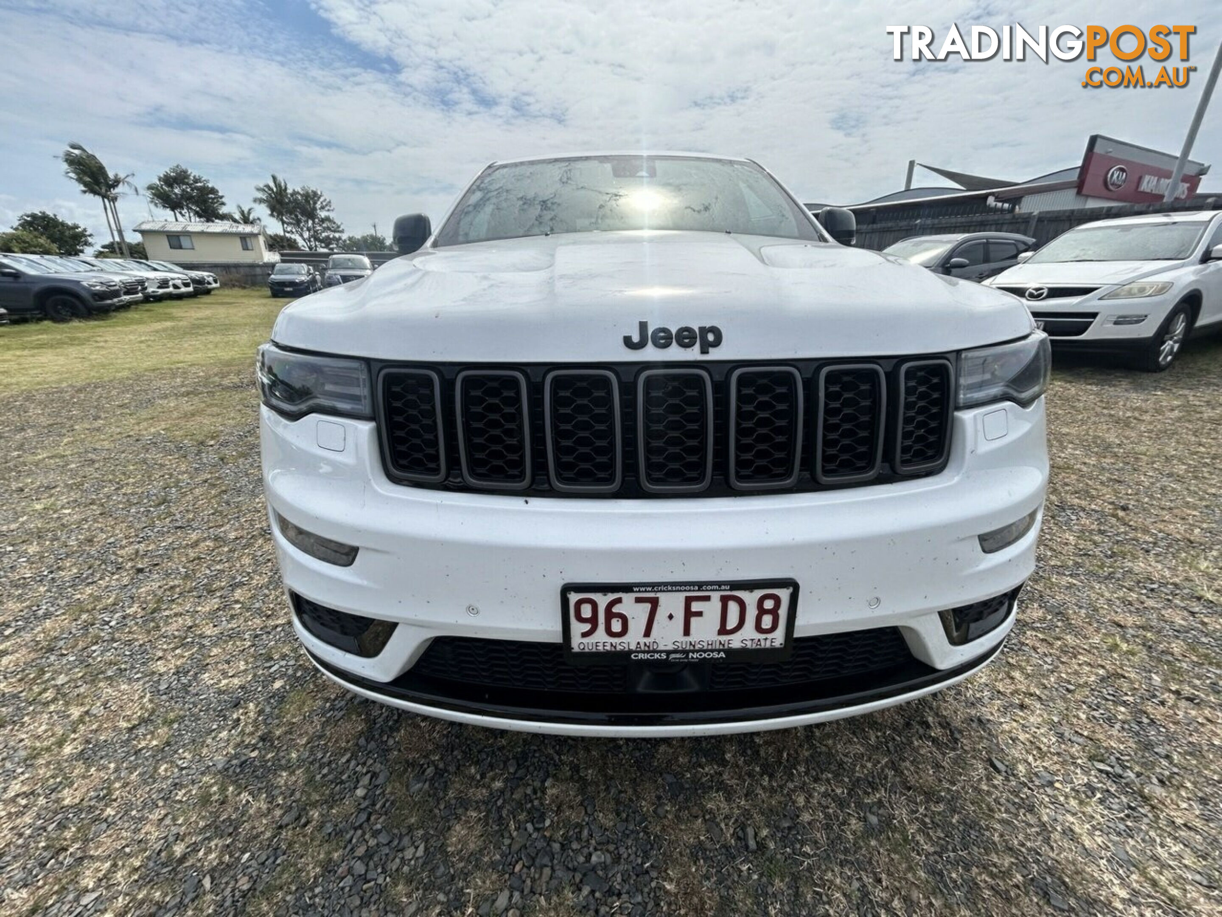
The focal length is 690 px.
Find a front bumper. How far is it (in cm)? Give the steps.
Position in the image: (653, 541)
Edge pixels: (280, 565), (1032, 559)
Apparent size = √((1032 − 280)² + (565 − 559)²) = 752 px
Actual size ≈ 151.6 cm
Depth = focal length × actual size / apparent size = 690 × 151.6 / 752 = 139.1 cm
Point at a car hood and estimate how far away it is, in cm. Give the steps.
Position in the image: (651, 292)
Edge pixels: (279, 317), (1018, 305)
Apparent size = √((1018 − 279)² + (317 − 305)²) = 739 px
Actual size ≈ 156.4 cm
Depth = focal length × actual size / apparent size = 690 × 156.4 / 739 = 146.0 cm
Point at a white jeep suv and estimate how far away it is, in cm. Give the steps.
Position in the image: (649, 459)
Edge pixels: (264, 453), (1046, 465)
Apparent size = √((1046 − 264)² + (465 − 453)²) = 782 px
Actual size ≈ 162.2 cm
Depth = focal length × actual size / apparent size = 690 × 162.2 / 782 = 143.1 cm
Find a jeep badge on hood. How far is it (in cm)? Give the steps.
Position in the image: (675, 338)
Edge pixels: (623, 338), (720, 336)
Apparent size = √((720 − 623)² + (338 − 336)²) = 97 px
Actual size ≈ 19.0 cm
Depth = focal length × actual size / apparent size = 690 × 19.0 / 97 = 135.2 cm
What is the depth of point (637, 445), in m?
1.397
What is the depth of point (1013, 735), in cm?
183.2
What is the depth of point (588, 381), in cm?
138.7
